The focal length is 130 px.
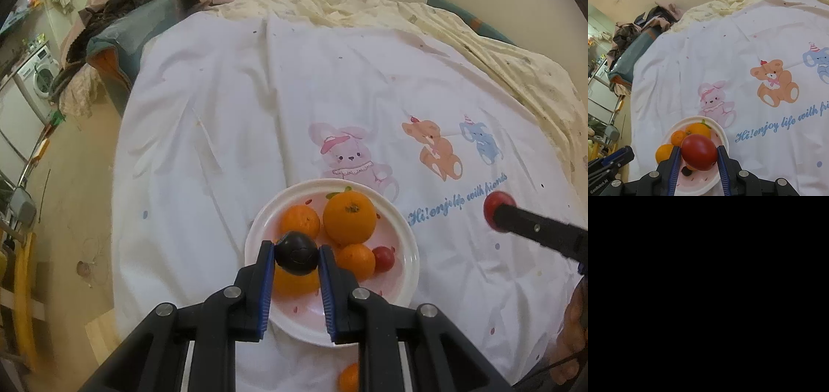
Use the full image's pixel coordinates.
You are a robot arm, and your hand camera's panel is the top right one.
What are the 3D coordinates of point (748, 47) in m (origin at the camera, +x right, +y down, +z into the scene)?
(0.126, -0.159, 0.372)

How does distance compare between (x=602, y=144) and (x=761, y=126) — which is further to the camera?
(x=602, y=144)

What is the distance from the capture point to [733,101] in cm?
30.1

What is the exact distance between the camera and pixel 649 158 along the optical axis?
1.029 feet

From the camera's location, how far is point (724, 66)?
38.4 cm

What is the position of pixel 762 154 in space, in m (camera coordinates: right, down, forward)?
(0.097, 0.096, 0.200)

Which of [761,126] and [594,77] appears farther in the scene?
[594,77]

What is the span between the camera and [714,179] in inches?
8.18

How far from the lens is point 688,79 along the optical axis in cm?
41.2

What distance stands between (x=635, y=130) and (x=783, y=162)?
16.73 inches

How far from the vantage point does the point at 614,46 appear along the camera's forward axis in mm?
743

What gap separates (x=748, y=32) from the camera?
0.417 metres

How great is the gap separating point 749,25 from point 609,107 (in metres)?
2.651

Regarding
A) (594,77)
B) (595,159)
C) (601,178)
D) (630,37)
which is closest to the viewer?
(601,178)

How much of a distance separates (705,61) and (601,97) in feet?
8.234

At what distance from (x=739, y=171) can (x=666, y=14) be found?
4.398ft

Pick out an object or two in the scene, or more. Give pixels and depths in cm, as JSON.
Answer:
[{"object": "glossy red tomato", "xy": [699, 152], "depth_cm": 10.5}, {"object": "white bedsheet", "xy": [746, 60], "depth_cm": 34.9}]

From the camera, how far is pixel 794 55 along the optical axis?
0.274m
